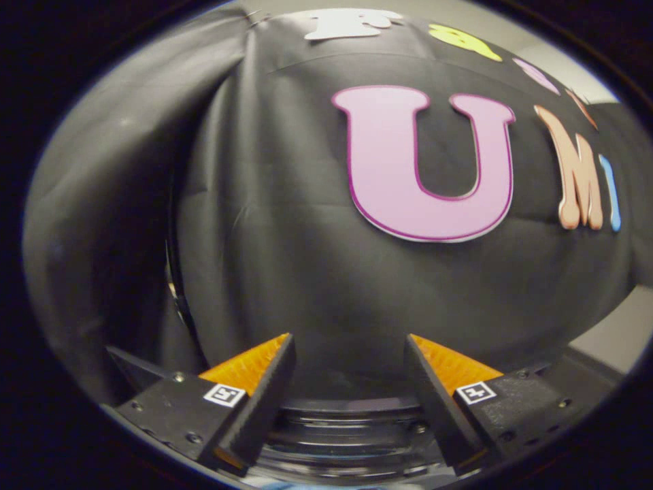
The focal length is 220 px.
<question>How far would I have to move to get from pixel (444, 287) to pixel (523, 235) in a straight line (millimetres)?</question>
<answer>about 176 mm</answer>
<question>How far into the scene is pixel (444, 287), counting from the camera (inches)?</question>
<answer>about 11.8 in</answer>
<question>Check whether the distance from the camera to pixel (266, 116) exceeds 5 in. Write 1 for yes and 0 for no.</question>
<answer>1</answer>
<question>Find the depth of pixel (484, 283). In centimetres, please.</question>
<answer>about 28.7 cm</answer>
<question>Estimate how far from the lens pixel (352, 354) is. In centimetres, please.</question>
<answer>about 34.0 cm</answer>
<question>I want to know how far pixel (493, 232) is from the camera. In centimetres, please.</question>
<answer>about 27.2 cm</answer>
